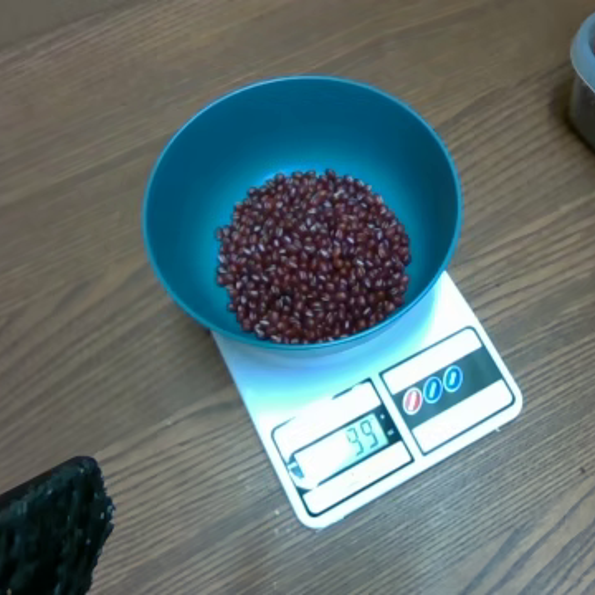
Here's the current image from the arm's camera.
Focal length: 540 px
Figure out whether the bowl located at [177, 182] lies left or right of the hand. Left.
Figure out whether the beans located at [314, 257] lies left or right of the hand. Left.
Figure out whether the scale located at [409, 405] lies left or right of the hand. Right.
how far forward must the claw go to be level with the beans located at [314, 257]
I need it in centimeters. 23.4 cm.
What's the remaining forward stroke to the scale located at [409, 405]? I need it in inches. 7.7 in.
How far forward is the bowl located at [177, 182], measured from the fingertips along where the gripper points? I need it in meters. 0.234 m.
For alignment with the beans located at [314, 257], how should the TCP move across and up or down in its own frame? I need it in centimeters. 3.4 cm to the left, 4.9 cm down.
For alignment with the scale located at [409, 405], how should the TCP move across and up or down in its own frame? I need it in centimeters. 2.4 cm to the right, 13.1 cm down.
